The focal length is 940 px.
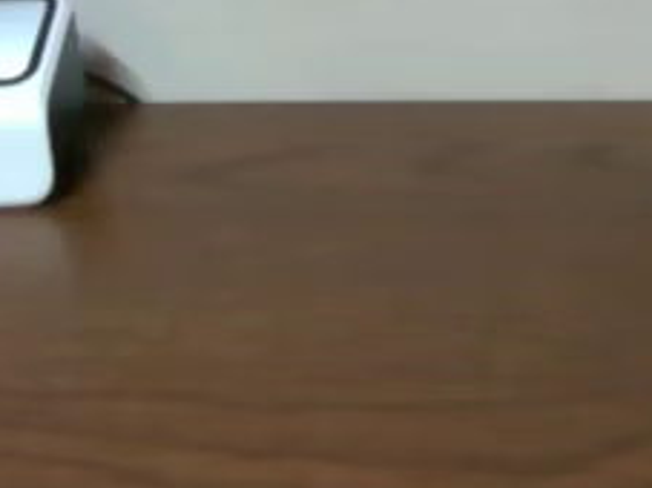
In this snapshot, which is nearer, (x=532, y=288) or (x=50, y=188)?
(x=532, y=288)

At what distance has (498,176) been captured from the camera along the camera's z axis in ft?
1.696

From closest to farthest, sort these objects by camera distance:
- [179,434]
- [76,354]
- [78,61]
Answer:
1. [179,434]
2. [76,354]
3. [78,61]

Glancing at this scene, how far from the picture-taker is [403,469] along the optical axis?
33.0 cm

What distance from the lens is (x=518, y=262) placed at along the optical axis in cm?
44.1

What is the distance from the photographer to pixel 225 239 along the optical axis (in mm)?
470

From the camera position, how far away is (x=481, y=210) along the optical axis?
486mm

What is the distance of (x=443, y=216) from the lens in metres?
0.482

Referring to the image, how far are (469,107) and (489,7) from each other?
0.216ft

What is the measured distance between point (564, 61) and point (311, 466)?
13.72 inches

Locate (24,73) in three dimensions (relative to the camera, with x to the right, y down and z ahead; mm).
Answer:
(-157, -90, 492)

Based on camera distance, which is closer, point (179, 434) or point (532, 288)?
point (179, 434)

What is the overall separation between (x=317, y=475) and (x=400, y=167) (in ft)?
0.792

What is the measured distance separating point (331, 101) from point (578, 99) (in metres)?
0.159

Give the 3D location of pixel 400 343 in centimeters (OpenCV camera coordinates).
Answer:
(3.2, 4.2, 39.2)

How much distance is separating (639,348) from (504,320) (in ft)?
0.188

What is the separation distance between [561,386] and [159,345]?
0.547 ft

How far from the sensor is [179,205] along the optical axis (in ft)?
1.653

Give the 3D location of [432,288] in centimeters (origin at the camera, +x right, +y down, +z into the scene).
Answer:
(4.9, 2.0, 42.7)

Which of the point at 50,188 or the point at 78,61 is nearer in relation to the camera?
the point at 50,188

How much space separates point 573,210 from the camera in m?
0.483

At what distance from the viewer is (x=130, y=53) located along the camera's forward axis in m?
0.608

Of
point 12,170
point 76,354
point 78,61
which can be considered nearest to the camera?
point 76,354
